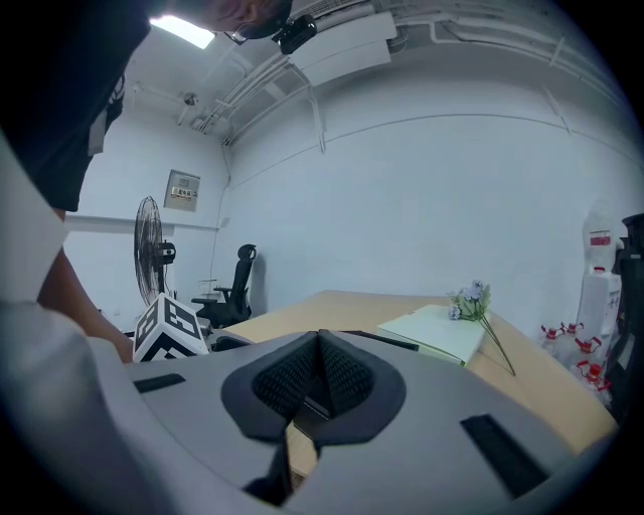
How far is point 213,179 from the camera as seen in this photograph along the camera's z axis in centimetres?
192.7

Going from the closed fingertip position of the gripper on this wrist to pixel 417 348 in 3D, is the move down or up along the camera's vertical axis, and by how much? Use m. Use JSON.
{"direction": "down", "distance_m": 0.119}

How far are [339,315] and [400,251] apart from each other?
2.095 ft

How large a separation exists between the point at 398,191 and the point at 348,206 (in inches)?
15.51

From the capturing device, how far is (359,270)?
1.116 meters

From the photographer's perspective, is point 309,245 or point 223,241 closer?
point 309,245

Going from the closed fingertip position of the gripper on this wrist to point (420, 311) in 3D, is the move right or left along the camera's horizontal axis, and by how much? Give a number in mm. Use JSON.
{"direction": "right", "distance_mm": 356}

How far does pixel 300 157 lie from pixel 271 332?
157.7 cm

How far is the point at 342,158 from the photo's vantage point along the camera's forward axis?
1.185 metres

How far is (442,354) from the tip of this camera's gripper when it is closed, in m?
0.308

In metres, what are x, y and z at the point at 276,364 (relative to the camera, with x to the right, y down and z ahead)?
(-0.022, 0.055, 0.064)

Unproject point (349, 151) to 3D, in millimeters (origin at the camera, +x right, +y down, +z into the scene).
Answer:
(247, -884, 1153)

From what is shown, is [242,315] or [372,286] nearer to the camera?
[372,286]

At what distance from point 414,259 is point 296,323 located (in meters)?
0.840

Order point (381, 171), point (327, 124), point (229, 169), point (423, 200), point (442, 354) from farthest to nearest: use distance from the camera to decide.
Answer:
1. point (229, 169)
2. point (327, 124)
3. point (381, 171)
4. point (423, 200)
5. point (442, 354)

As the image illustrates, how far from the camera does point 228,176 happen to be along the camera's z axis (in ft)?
6.919

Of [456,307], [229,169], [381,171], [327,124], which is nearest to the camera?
[456,307]

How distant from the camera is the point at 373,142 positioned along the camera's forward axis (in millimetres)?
1047

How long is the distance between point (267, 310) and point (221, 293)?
38.37 inches

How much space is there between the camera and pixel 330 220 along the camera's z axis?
4.085ft

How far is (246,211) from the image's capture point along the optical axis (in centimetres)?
184.2

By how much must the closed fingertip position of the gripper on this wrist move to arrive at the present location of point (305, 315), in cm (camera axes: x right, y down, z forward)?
(-6.2, 21.7, 53.3)

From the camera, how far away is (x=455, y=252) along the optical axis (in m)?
0.788

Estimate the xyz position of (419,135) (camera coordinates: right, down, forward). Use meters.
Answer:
(0.750, -0.910, 0.866)

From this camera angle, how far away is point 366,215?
1093 mm

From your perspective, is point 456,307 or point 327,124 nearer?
point 456,307

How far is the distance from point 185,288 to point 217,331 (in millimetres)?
2187
